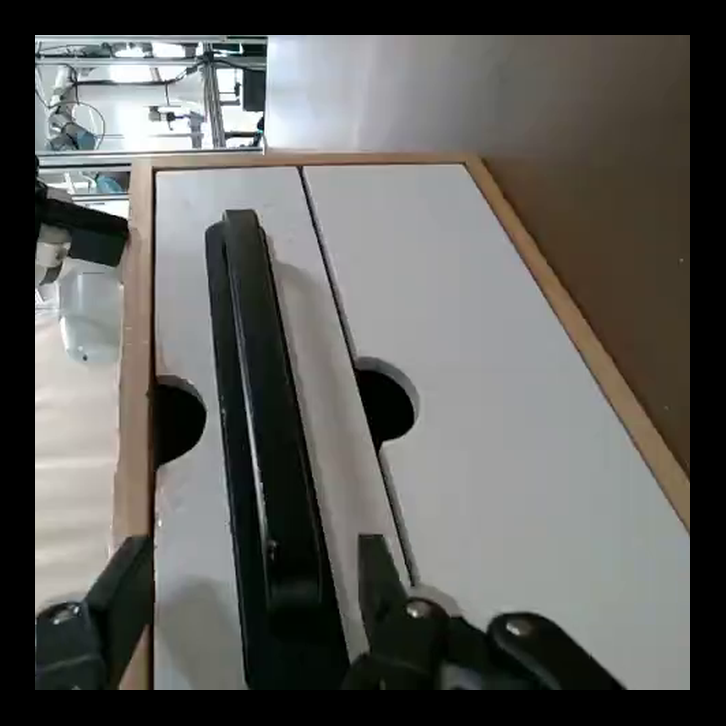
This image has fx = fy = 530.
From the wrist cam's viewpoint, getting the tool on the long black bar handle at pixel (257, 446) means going up.
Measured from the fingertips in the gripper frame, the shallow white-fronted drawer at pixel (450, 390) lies 7.4 cm to the right, 3.7 cm up and 6.2 cm forward.
